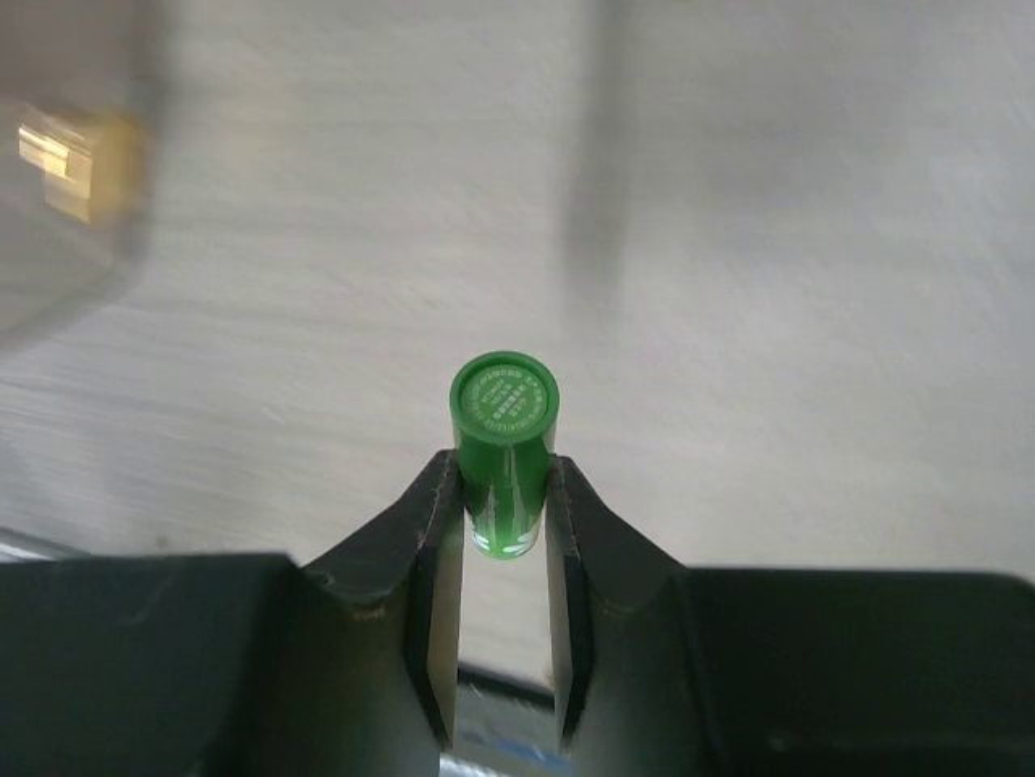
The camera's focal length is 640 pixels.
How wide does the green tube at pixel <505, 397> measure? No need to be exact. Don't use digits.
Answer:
seventeen millimetres
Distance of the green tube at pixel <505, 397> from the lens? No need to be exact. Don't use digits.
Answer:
one hundred fifteen millimetres
